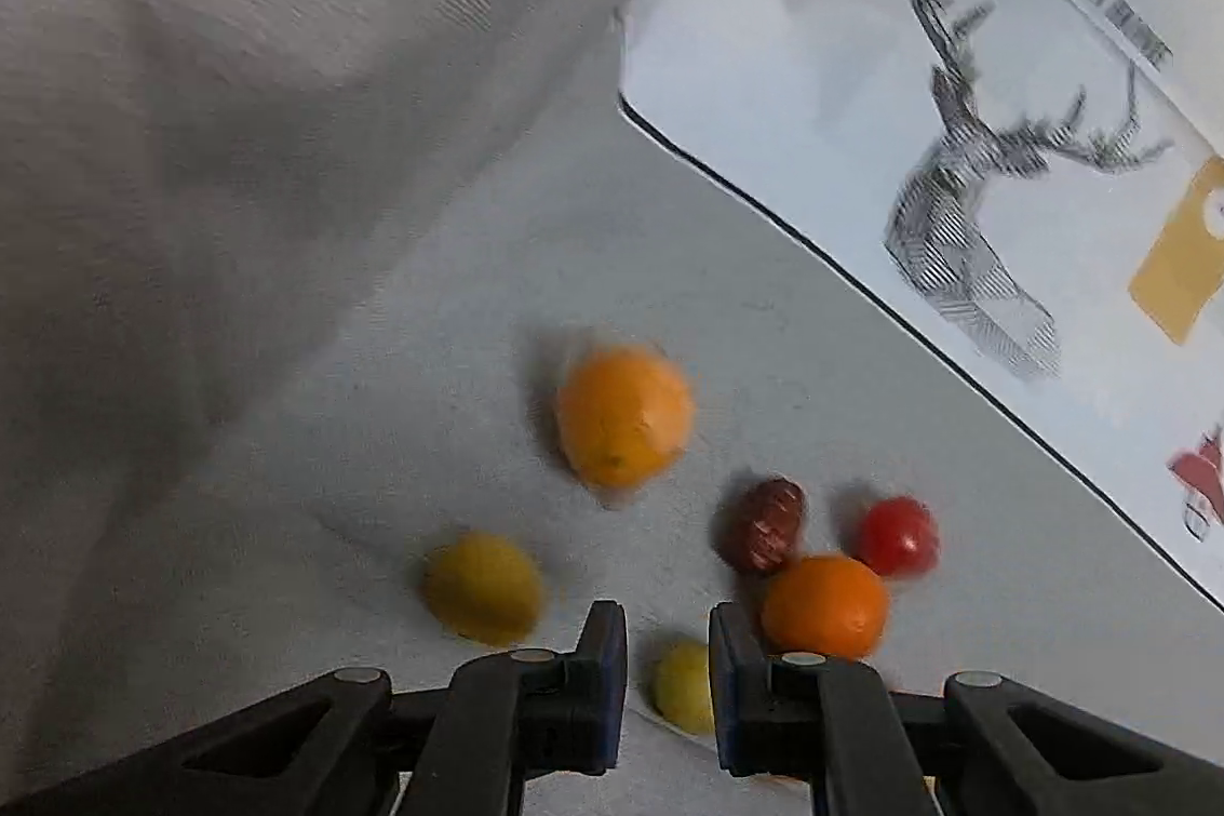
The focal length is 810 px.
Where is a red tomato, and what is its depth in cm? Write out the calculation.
Pixel: (899, 535)
Endpoints: (893, 496), (893, 579)
Span in pixels = 579 - 496 = 83 px
True span: about 2.9 cm
Distance = focal length * true span / span in pixels = 810 * 2.9 / 83 = 28.3 cm
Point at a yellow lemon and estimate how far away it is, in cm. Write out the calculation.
Pixel: (483, 586)
Endpoints: (422, 565), (541, 610)
Span in pixels = sqrt((541 - 422)^2 + (610 - 565)^2) = 127 px
True span: about 3.2 cm
Distance = focal length * true span / span in pixels = 810 * 3.2 / 127 = 20.4 cm
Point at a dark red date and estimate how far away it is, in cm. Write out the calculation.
Pixel: (764, 521)
Endpoints: (743, 572), (789, 480)
Span in pixels = sqrt((789 - 743)^2 + (572 - 480)^2) = 103 px
True span: about 3.3 cm
Distance = focal length * true span / span in pixels = 810 * 3.3 / 103 = 26.0 cm
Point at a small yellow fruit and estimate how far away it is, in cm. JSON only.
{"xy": [685, 686], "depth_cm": 21.0}
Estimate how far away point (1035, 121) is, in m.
0.39
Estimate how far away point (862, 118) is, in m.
0.38
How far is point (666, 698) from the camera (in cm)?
21.1
